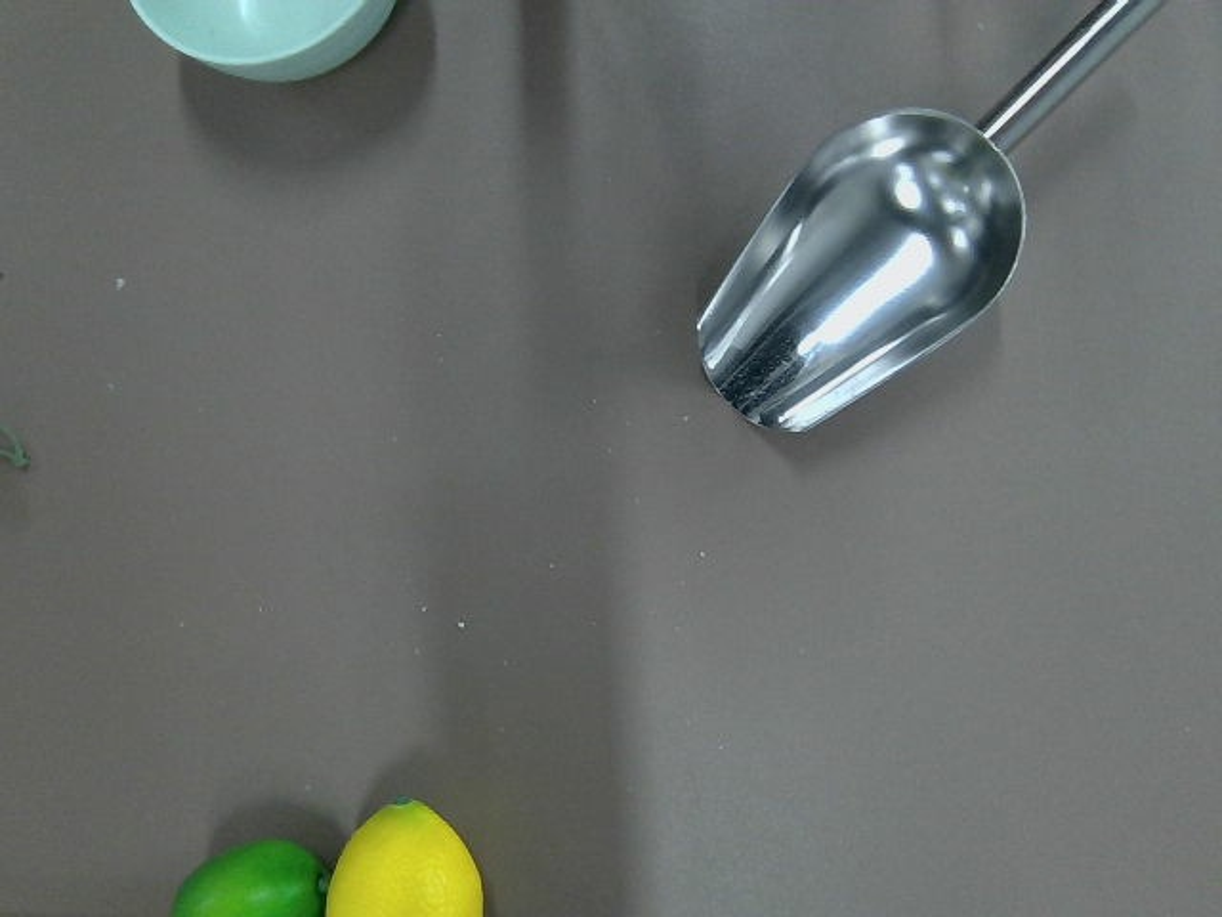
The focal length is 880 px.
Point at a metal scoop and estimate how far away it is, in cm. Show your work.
Location: (888, 243)
Opposite edges: (851, 128), (1016, 258)
Size in the image = sqrt((1016 - 851)^2 + (258 - 128)^2) = 210 px
Physical size: about 8.8 cm
Distance from the camera = focal length * physical size / size in the image = 880 * 8.8 / 210 = 36.9 cm
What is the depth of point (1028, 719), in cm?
38.3
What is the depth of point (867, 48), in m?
0.410
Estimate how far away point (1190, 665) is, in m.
0.377
